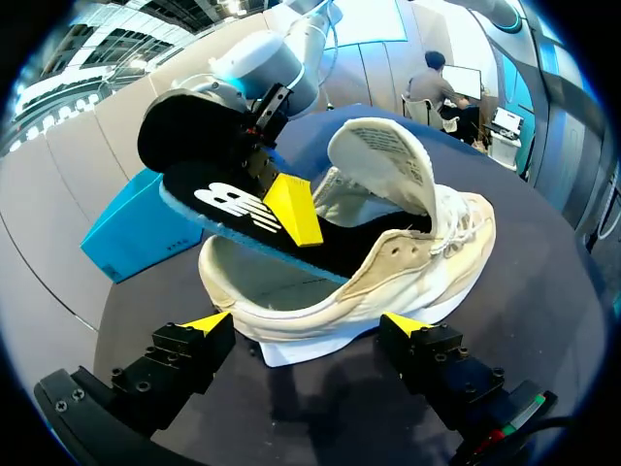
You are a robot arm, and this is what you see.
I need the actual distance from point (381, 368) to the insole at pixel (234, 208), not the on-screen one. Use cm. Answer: 16.6 centimetres
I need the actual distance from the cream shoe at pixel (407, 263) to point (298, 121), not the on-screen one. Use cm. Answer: 83.1 centimetres
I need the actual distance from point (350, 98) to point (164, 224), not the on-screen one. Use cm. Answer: 211.7 centimetres
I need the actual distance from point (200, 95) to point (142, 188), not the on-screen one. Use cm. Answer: 65.3 centimetres
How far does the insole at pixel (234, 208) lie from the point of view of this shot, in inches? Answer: 3.8 inches
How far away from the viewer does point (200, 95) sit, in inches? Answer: 4.3 inches
